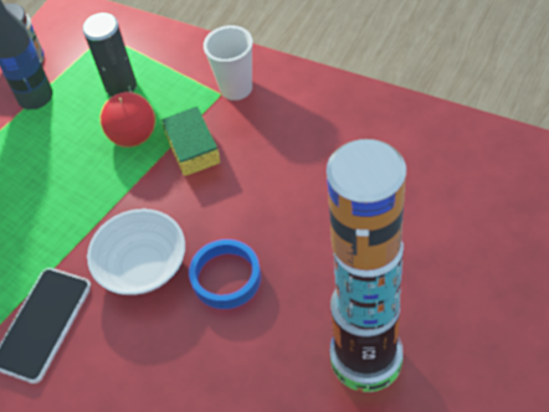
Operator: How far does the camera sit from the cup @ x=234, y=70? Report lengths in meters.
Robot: 1.241
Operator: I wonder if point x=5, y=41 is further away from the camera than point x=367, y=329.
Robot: yes
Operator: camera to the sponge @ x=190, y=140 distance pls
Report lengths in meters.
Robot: 1.218
